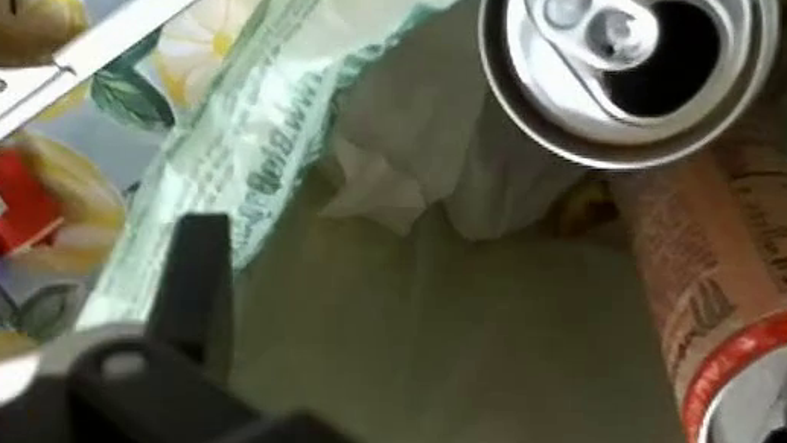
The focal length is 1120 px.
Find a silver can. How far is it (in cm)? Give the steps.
Pixel: (634, 8)
Opposite edges: (483, 0), (778, 35)
Apparent size = sqrt((778 - 483)**2 + (35 - 0)**2) = 297 px
Actual size ~ 5.4 cm
Depth = focal length * actual size / apparent size = 1120 * 5.4 / 297 = 20.4 cm
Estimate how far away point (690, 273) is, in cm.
26.3
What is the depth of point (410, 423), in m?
0.319
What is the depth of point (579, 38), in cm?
21.1
